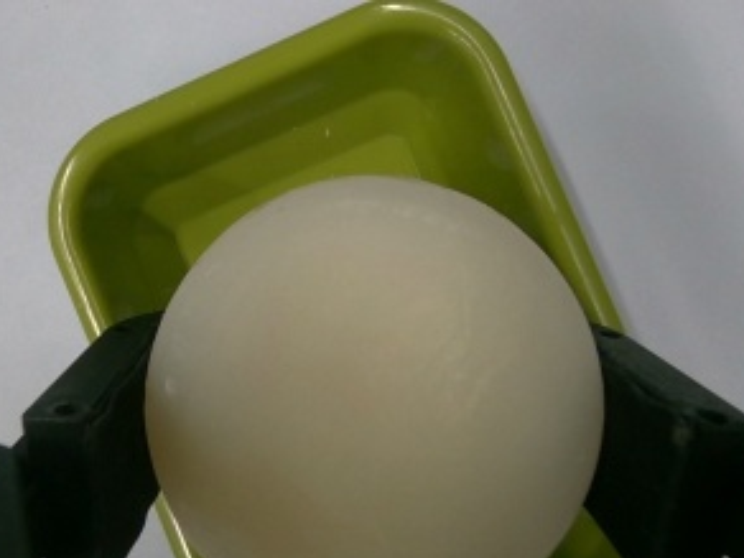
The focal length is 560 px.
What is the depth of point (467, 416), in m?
0.065
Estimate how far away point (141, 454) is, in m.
0.076
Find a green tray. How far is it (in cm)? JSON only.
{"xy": [380, 95], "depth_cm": 11.8}
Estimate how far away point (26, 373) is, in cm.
14.5
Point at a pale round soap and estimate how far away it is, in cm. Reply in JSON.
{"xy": [375, 388], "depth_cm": 6.5}
